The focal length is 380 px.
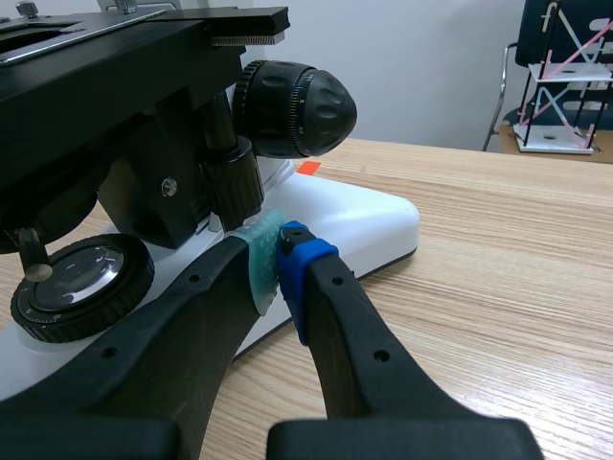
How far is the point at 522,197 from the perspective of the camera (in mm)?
332

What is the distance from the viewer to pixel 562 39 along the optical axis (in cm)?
86.8

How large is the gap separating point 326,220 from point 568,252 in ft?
0.61

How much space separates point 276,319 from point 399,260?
4.15 inches

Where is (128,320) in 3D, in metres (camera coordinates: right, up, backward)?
(-0.037, -0.018, -0.074)

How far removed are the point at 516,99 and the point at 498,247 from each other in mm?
1006

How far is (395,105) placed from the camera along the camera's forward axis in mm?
1242

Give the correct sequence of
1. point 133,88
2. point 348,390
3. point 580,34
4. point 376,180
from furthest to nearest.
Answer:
point 580,34, point 376,180, point 133,88, point 348,390

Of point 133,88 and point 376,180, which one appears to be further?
point 376,180

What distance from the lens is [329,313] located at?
8.2cm

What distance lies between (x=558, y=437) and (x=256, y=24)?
23.2 centimetres

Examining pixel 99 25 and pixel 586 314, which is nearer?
pixel 99 25

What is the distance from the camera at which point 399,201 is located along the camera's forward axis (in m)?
0.27

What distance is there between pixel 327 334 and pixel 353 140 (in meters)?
0.40

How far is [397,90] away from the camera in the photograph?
1.21 metres

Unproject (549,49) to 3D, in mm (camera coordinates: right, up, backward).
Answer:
(526, 397, -821)

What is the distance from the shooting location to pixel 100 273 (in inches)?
7.25

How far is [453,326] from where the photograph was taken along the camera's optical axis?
0.785ft

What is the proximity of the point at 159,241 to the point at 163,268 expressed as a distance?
19 mm

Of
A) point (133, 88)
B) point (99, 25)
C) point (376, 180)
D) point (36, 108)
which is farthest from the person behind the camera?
point (376, 180)

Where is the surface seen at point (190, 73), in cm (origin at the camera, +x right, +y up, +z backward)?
(-4.3, 5.5, -13.2)

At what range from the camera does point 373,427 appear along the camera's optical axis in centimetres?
4.5

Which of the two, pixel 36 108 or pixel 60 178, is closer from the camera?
pixel 36 108
